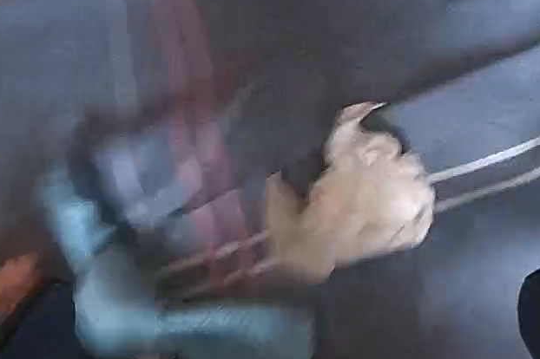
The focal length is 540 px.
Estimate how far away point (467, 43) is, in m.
0.227
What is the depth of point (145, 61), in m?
0.280
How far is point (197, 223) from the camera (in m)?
0.223
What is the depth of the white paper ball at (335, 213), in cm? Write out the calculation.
Physical size ≈ 6.9 cm
Edge pixels: (274, 265), (410, 152)
Size in pixels = √((410 - 274)² + (265 - 152)²) = 177 px
Distance from the camera = focal length · physical size / size in pixels = 540 · 6.9 / 177 = 21.1 cm
